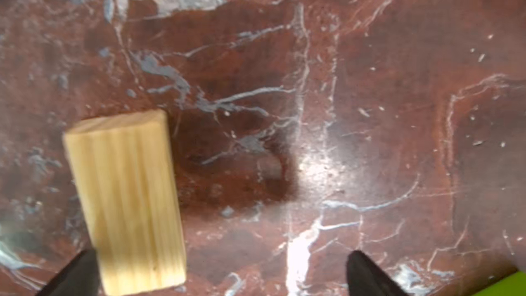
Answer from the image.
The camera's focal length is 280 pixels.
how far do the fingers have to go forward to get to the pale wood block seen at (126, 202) about 0.7 centimetres
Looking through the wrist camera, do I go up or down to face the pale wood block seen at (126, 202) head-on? up
